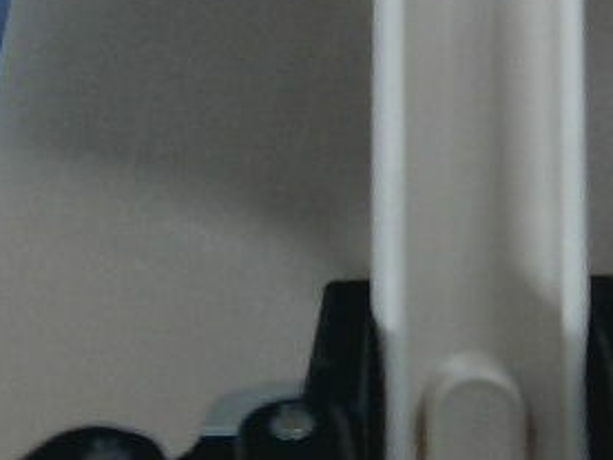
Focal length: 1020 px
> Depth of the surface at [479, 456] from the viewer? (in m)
Roughly 0.153 m.
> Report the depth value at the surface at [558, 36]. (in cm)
Roughly 14.6 cm.
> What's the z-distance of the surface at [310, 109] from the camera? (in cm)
Roughly 23.0 cm.
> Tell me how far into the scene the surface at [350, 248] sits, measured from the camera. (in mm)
Roughly 234 mm.
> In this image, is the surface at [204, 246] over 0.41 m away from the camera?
No.
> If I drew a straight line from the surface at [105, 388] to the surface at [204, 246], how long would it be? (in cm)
Roughly 4.0 cm.
